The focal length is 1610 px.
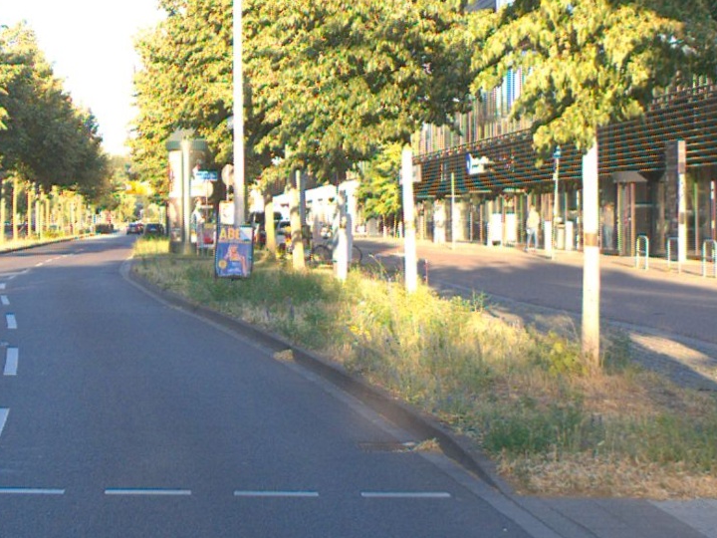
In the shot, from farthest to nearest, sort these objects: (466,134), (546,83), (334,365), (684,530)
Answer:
1. (466,134)
2. (334,365)
3. (546,83)
4. (684,530)

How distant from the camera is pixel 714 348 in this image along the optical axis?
20.1 metres

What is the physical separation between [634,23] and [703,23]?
555 mm

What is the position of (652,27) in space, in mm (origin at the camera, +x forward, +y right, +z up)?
(11025, 1961, 1548)

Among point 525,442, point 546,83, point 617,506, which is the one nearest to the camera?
point 617,506

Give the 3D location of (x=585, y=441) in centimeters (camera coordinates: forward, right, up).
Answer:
(1002, 136, -99)

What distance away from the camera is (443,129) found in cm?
2196

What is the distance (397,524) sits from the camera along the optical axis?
810cm

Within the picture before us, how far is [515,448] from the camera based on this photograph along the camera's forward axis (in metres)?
9.85

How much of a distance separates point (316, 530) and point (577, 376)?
210 inches

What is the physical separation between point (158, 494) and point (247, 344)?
10.6 metres

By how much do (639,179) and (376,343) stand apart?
41644 mm

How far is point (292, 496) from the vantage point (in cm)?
882

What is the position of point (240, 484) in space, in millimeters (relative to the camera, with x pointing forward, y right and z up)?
(9210, -677, -1171)

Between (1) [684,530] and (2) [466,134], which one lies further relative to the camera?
(2) [466,134]

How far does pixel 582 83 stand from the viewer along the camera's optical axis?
1156 cm

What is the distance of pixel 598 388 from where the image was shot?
12.9m

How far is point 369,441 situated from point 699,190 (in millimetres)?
41305

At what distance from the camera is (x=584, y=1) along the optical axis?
11.8 meters

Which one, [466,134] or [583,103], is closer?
[583,103]

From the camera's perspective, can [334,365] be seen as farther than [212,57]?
No

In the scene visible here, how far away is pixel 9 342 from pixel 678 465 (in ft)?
37.1

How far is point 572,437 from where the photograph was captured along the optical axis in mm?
10050
